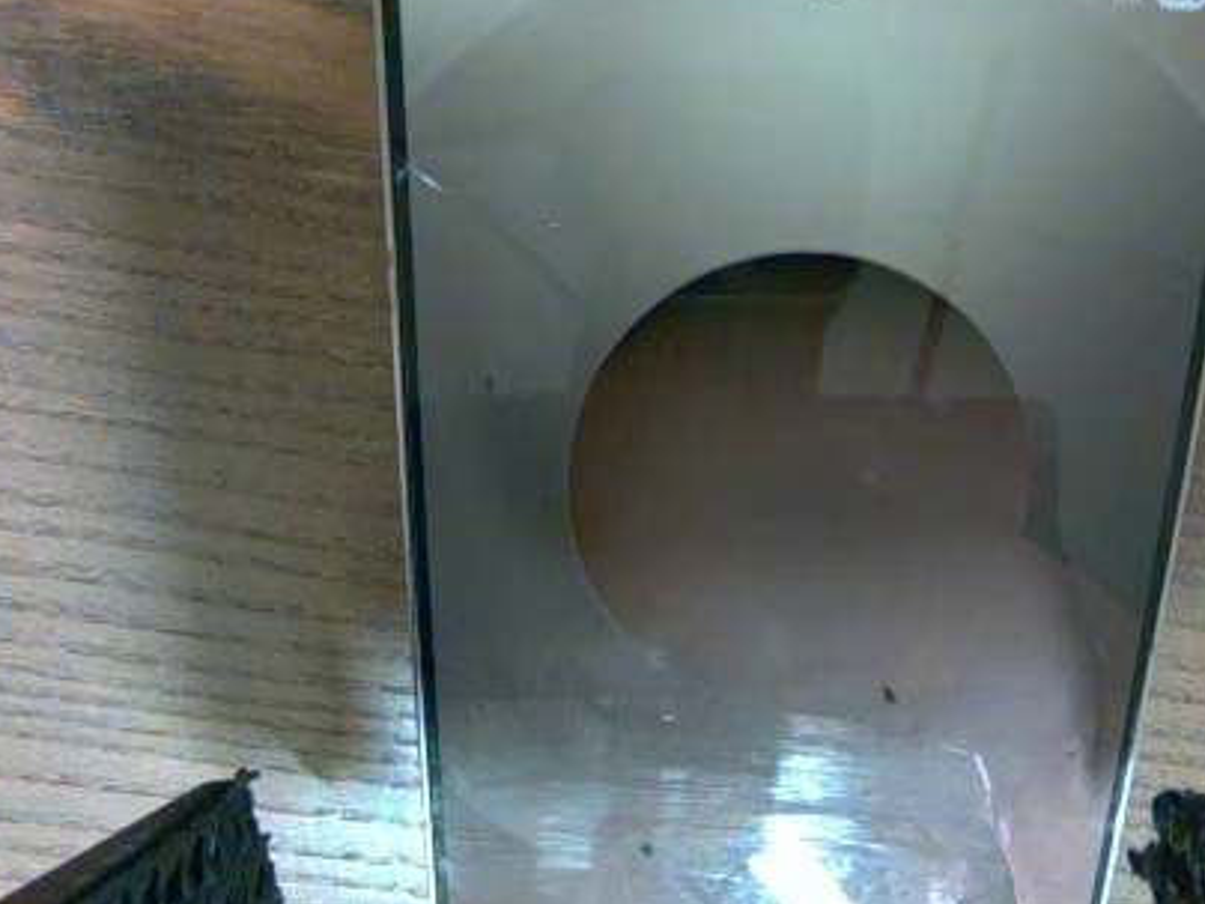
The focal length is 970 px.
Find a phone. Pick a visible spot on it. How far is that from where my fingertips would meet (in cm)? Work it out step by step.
Where the fingertips would meet: pixel (726, 847), depth ~ 9.5 cm
Phone: pixel (818, 201), depth ~ 8.6 cm
Ahead = object depth - fingertip depth = 8.6 - 9.5 = -0.9 cm
Right of the fingertips ~ 0.8 cm
Down from the fingertips ~ -6.1 cm
Distance = sqrt(ahead**2 + right**2 + down**2) = sqrt((-0.9)**2 + 0.8**2 + (-6.1)**2) = 6.2 cm
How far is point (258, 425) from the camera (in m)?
0.099
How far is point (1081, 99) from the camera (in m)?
0.084
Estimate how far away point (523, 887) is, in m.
0.107
